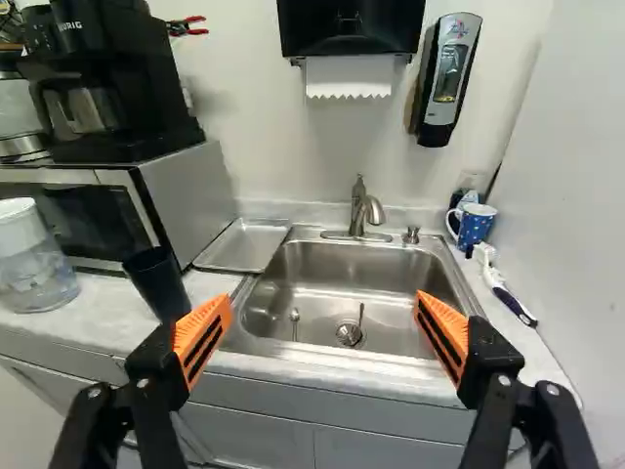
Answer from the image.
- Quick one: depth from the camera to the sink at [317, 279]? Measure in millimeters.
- 888 mm.
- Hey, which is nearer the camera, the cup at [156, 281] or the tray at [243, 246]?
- The cup.
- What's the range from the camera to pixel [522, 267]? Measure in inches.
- 22.5 in.
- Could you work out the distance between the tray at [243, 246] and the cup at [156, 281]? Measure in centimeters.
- 34.9 cm.
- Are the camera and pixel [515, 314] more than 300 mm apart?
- Yes.
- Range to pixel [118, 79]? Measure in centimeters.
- 51.3 cm.
